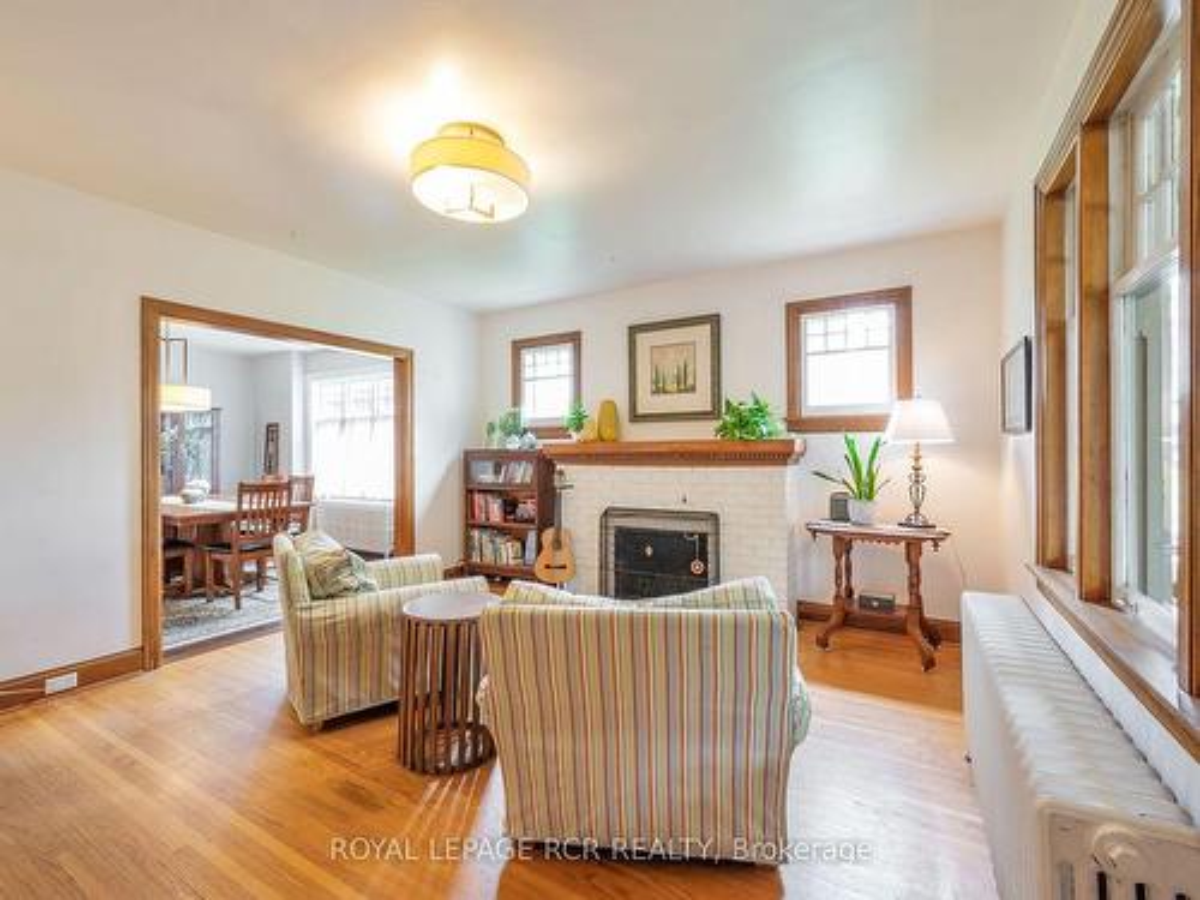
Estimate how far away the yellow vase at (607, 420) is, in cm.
468.4
